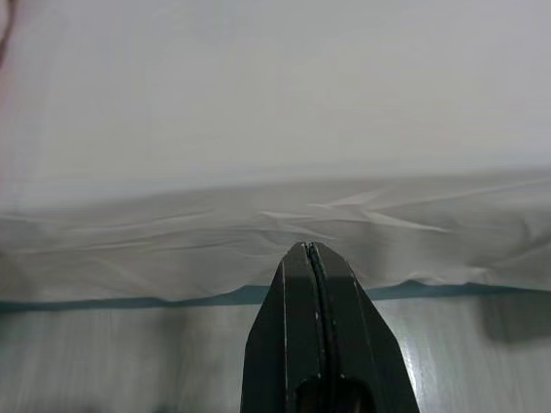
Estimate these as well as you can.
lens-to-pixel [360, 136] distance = 31.1 centimeters
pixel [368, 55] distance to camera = 33.7 centimeters
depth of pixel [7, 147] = 34.0 centimeters
